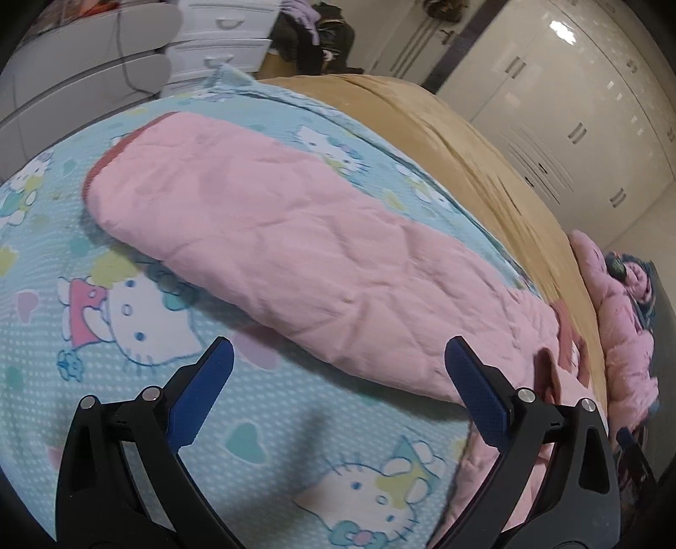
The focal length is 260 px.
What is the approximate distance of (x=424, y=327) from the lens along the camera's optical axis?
18.1 centimetres

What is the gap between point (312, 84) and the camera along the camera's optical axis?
445 mm

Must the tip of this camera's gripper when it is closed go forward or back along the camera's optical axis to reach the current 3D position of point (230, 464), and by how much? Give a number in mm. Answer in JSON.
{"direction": "back", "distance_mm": 21}

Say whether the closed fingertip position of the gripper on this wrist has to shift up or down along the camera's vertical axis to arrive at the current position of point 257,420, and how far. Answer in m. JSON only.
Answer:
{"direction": "down", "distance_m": 0.057}

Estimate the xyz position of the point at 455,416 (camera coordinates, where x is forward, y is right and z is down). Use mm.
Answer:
(197, 110, 137)

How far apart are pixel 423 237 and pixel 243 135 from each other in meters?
0.20

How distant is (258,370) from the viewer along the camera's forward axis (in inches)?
5.91

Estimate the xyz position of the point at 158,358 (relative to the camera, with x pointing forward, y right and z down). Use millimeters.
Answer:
(122, -107, 53)

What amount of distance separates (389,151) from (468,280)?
0.24m

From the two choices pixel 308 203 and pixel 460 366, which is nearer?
pixel 460 366

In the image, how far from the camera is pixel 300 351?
0.557 ft

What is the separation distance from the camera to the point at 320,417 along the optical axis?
15.2 cm

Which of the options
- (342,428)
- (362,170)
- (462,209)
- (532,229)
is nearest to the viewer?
(342,428)

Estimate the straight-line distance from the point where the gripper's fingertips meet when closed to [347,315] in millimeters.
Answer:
33

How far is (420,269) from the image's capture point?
226 millimetres

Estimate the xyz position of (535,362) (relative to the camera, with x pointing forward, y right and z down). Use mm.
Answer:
(261, 269, 126)

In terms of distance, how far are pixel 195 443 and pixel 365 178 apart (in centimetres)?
31.6

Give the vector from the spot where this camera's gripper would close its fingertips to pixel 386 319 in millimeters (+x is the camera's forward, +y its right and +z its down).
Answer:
(40, 33, -1)

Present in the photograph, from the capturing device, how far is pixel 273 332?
0.17m

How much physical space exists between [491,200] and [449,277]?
17.19 inches

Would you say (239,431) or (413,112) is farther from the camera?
(413,112)

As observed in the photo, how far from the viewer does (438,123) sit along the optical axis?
28.63 inches

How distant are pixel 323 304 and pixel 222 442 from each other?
10.7 centimetres

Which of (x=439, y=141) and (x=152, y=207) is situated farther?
(x=439, y=141)

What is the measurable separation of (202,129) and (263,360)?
0.20m

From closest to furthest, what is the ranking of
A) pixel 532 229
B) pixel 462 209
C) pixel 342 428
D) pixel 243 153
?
pixel 342 428 → pixel 243 153 → pixel 462 209 → pixel 532 229

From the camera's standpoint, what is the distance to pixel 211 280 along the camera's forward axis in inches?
5.29
